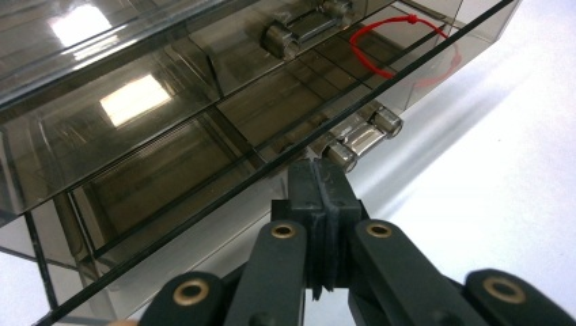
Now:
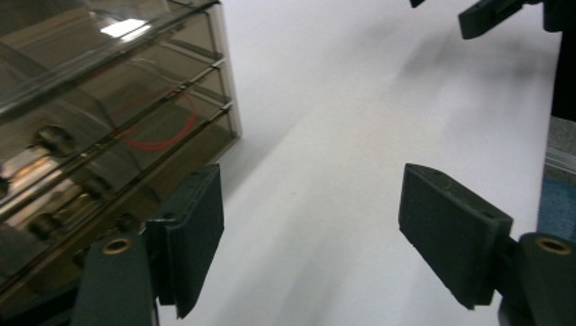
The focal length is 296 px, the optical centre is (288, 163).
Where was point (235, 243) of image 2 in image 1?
[430, 181]
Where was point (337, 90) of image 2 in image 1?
[554, 35]
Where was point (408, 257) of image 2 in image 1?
out of view
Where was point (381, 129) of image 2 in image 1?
out of view
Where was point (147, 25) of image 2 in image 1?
out of view
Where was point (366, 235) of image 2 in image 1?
out of view
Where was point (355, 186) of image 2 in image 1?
out of view
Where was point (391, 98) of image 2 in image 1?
out of view
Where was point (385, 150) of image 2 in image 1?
out of view
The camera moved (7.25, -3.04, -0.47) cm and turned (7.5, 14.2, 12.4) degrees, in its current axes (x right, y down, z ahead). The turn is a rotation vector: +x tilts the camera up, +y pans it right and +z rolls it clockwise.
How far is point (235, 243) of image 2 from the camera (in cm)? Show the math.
Same point in image 1: (430, 181)
Lens distortion: small
Without the rotation = (430, 181) rotated by (-7.5, -14.2, -12.4) degrees = (354, 196)
Shift in x = 354 - 235 = 119 px
Pixels from centre = 354 - 288 = 66 px
Depth = (focal length × move right - pixels from centre × move ahead) / shift = (296 × 7.25 - 66 × (-0.47)) / 119 = (2146 - (-31.02)) / 119 = 2177.02 / 119 = 18.3 cm
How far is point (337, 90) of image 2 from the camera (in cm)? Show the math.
Same point in image 1: (554, 35)
Lens distortion: small
Without the rotation = (554, 35) rotated by (-7.5, -14.2, -12.4) degrees = (413, 58)
Shift in x = 413 - 337 = 76 px
Pixels from centre = 413 - 288 = 125 px
Depth = (focal length × move right - pixels from centre × move ahead) / shift = (296 × 7.25 - 125 × (-0.47)) / 76 = (2146 - (-58.75)) / 76 = 2204.75 / 76 = 29.0 cm
